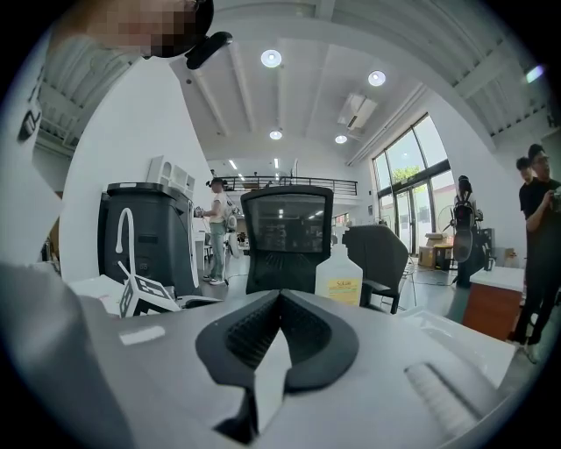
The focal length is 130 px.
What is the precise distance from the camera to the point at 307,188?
56.8 centimetres

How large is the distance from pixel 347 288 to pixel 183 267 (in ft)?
3.368

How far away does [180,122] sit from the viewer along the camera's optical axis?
1821mm

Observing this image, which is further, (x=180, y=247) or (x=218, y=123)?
(x=218, y=123)

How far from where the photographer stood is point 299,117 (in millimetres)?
4586

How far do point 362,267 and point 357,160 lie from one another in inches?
279.44

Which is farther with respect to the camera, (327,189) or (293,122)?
(293,122)

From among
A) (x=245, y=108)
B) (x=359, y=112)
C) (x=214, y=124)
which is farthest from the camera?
(x=214, y=124)

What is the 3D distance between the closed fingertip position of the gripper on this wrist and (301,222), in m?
0.541

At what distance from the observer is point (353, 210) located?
22.104 feet

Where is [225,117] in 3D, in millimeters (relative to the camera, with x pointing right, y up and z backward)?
(-2381, 4687, -4569)

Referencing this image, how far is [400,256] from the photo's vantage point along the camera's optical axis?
1.816 feet

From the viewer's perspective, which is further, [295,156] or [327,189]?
[295,156]

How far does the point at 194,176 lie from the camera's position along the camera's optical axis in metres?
2.558

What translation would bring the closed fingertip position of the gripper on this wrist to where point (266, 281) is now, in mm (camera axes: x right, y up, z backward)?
(-75, -264, -606)

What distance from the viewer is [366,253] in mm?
669

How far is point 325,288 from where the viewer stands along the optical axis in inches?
9.78

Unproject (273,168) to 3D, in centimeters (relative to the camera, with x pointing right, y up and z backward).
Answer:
(-34.9, 294.2, -661.6)

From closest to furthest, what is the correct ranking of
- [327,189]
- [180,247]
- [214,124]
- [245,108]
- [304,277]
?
[327,189], [304,277], [180,247], [245,108], [214,124]

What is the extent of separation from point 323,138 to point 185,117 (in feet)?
18.823

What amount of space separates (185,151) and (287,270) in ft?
9.997

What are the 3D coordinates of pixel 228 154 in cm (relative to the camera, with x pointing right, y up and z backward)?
(-247.8, 333.3, -562.1)

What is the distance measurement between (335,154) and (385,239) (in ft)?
22.781

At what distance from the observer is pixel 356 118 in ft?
12.409

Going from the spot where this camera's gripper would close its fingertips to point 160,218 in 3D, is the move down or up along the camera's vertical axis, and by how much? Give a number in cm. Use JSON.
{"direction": "up", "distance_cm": 8.9}

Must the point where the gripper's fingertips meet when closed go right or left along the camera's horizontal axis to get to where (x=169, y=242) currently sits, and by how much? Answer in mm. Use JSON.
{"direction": "left", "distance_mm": 665}

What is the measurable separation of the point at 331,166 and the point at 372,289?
23.219 ft
